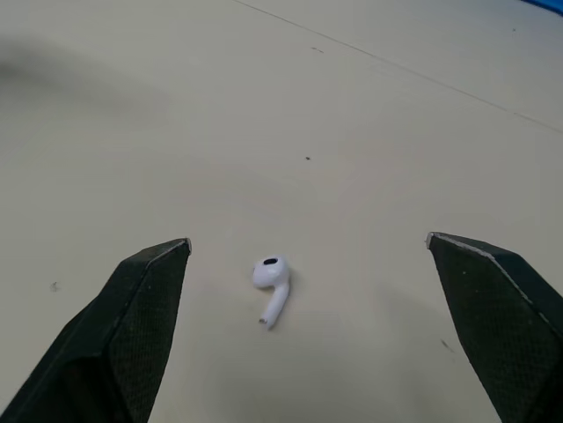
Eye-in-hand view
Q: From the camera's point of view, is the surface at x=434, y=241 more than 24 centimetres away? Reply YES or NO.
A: NO
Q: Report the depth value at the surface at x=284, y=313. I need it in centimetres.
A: 14.4 centimetres
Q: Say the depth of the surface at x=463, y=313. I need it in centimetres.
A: 8.3 centimetres
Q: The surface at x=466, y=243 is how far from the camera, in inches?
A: 3.4 inches
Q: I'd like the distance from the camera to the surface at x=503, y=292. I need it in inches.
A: 2.7 inches
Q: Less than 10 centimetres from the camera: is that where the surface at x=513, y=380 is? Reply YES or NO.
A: YES
